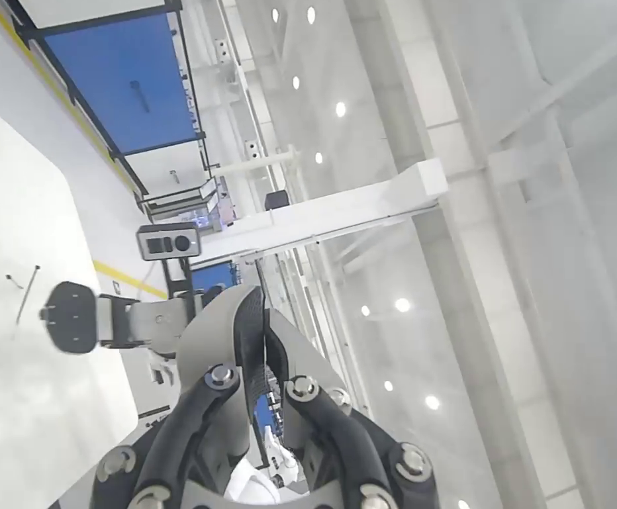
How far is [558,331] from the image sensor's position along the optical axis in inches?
113.14

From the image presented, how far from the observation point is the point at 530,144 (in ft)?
10.101

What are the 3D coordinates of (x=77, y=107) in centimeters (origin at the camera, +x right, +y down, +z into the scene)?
(-147.6, -92.2, 177.5)

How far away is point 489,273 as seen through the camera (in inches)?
119.57

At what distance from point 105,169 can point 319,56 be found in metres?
3.335

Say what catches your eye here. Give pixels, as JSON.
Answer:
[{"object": "thin black zip tie", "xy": [263, 330]}]

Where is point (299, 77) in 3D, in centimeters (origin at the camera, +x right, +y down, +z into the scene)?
(-22.0, -252.3, 476.8)

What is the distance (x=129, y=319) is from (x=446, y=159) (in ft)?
11.118

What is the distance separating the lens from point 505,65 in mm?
3141

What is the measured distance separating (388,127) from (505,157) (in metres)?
1.155

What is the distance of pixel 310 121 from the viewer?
4.788 meters

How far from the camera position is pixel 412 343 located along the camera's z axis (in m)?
3.769

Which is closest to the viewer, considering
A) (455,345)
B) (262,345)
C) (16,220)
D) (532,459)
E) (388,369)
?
(262,345)

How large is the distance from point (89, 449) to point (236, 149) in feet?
14.892

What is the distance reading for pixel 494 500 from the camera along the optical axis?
3.040 meters

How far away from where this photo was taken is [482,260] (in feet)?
10.001

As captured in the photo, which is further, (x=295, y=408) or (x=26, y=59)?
(x=26, y=59)

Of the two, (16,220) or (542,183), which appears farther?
(542,183)
